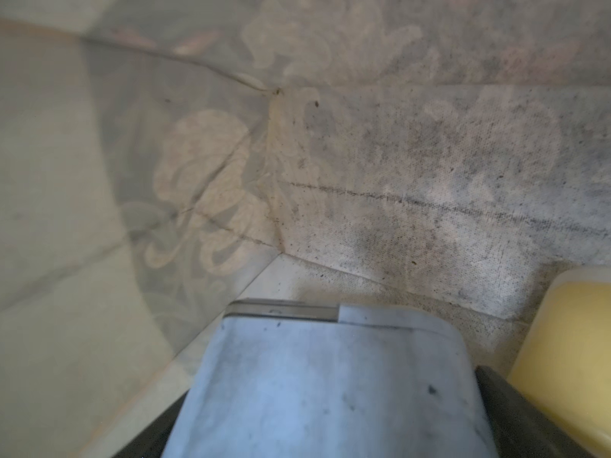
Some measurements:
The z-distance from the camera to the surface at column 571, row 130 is 10.6 cm.
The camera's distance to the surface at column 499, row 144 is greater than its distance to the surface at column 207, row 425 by 5.7 cm.
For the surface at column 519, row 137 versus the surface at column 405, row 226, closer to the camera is the surface at column 519, row 137.
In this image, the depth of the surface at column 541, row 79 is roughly 10.6 cm.
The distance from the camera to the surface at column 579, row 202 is 10.9 cm.
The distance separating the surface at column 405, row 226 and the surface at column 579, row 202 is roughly 7.5 cm.
